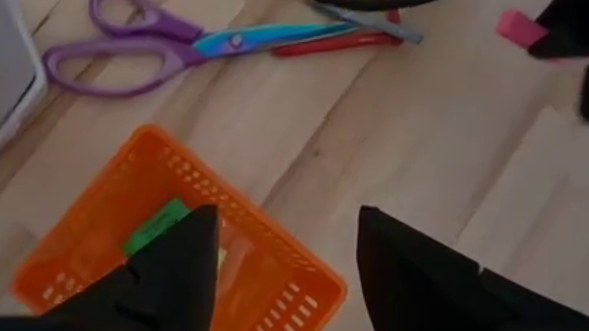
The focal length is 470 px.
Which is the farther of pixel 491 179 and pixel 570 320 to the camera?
pixel 491 179

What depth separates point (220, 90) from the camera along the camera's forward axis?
1.026ft

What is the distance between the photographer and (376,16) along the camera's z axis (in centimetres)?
34.5

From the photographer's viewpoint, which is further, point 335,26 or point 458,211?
point 458,211

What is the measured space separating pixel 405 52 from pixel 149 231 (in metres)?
0.23

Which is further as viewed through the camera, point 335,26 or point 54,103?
point 335,26

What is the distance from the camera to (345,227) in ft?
1.12

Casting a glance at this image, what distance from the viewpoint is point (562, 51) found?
0.31 m

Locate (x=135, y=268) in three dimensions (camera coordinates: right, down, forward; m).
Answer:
(-0.025, 0.016, 0.072)

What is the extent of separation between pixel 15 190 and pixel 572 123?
421 mm

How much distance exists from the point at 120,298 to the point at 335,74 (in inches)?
11.52

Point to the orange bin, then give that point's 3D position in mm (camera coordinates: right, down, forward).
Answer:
(251, 298), at (-30, 89, 315)

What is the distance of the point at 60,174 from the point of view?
0.28 meters

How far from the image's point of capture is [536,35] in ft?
1.08

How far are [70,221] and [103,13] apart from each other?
13.7 centimetres

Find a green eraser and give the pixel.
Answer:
(157, 227)

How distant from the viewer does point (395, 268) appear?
0.09m

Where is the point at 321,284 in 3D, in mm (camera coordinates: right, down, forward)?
(16, 71, 285)

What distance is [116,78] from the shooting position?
0.958ft
